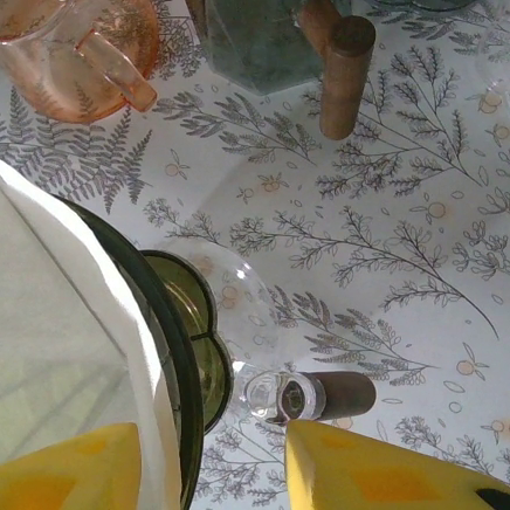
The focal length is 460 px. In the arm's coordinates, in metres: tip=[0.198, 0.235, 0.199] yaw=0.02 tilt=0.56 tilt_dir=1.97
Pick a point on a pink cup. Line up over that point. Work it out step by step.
Pink cup: at (52, 47)
Where the gripper would land: (259, 380)
Offset right in the image: about -0.103 m
Offset up in the image: about 0.160 m
Image right, in the arm's axes = (cos(yaw), sin(yaw)) = (cos(0.02), sin(0.02)) = (1.000, 0.020)
Image up, in the arm's axes = (-sin(yaw), cos(yaw)) = (-0.020, 1.000)
Move = offset right * image right + offset up * image up = -0.103 * (1.000, 0.020) + 0.160 * (-0.020, 1.000) = (-0.106, 0.158) m
New position = tip + move = (0.198, 0.235) + (-0.106, 0.158) = (0.092, 0.393) m
Distance to move = sqrt((-0.106)^2 + 0.158^2) = 0.190 m
Lined up before moving (within 0.02 m)? 0.190 >= 0.02, so no
